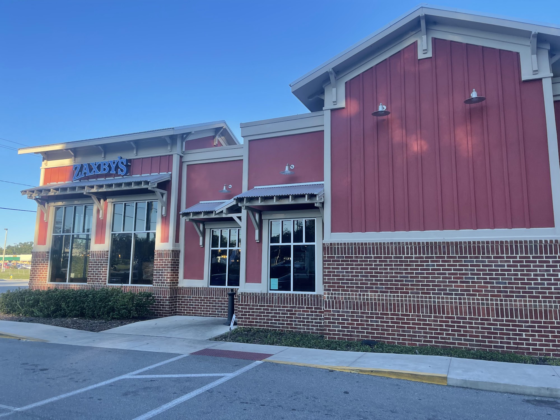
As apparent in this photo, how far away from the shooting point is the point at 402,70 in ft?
33.4

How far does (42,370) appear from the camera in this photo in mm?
7570

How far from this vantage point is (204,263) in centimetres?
1401

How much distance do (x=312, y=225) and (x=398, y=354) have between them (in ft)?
13.7

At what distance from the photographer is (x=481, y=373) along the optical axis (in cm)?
691

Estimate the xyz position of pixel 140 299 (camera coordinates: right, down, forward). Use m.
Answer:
(-4.65, 2.96, 13.53)

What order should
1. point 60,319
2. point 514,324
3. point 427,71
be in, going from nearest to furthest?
point 514,324, point 427,71, point 60,319

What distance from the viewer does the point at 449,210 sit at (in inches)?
364

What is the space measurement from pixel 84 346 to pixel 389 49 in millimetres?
10472

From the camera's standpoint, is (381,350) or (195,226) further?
(195,226)

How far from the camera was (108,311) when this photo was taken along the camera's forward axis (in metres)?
13.3

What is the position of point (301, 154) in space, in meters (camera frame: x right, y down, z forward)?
(0.63, -1.60, 11.76)

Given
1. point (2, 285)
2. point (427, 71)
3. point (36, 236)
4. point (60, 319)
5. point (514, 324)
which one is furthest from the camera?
point (2, 285)

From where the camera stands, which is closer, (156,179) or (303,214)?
(303,214)

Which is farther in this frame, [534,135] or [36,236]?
[36,236]

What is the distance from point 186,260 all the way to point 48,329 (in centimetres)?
458

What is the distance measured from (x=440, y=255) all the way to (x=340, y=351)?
3.10 m

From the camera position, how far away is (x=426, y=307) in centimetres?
916

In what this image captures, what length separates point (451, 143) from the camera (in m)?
9.45

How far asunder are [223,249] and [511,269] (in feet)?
28.2

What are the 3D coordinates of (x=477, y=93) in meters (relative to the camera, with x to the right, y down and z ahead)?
(4.53, -2.68, 9.35)

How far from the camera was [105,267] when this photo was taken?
15352mm

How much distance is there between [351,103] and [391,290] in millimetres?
4849
